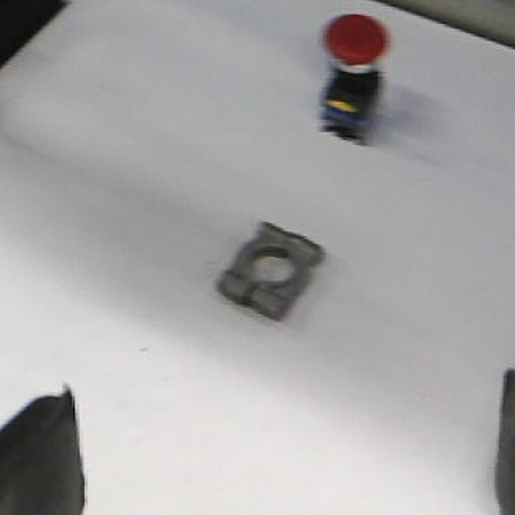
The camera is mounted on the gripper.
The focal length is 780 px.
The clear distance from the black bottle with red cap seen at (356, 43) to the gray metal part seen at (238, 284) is 8.3 cm.
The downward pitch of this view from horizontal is 58 degrees.
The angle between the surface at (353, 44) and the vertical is 82 degrees.
